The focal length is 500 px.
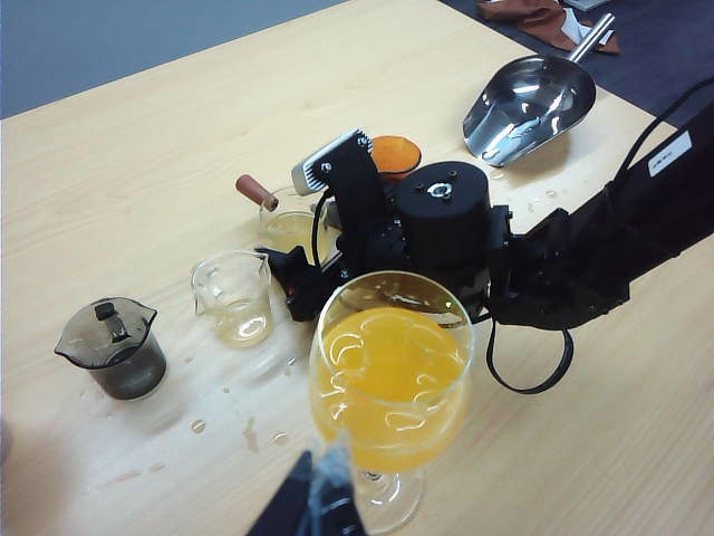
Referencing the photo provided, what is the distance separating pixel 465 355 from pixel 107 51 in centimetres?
153.6

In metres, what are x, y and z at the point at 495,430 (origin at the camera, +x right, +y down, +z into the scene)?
(0.099, 0.124, 0.390)

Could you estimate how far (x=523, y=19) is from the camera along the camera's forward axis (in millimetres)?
2518

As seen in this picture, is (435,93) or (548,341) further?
(435,93)

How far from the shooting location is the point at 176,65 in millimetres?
691

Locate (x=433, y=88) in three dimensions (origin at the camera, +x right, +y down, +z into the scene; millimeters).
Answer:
(90, -242, 681)

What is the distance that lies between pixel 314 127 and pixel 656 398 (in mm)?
456

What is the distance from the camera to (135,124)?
1.993ft

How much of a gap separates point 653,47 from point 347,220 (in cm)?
269.3

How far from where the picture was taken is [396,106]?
65.1cm

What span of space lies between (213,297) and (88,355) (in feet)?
0.379

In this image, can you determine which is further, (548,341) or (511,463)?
(548,341)

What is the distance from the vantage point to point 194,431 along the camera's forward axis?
38.0 cm

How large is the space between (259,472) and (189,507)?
0.165 ft

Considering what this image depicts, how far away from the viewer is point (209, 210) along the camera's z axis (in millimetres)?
524

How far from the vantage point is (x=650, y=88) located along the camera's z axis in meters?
2.214

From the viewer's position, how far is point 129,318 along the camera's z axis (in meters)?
0.386

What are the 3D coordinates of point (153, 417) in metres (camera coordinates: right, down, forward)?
(-0.162, 0.112, 0.386)

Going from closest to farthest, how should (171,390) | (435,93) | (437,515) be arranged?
(437,515) → (171,390) → (435,93)

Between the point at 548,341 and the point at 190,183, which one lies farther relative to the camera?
the point at 190,183

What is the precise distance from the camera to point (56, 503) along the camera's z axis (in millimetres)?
345

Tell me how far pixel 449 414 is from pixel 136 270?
0.362 meters

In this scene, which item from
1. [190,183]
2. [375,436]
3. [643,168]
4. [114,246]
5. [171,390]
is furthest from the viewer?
[190,183]
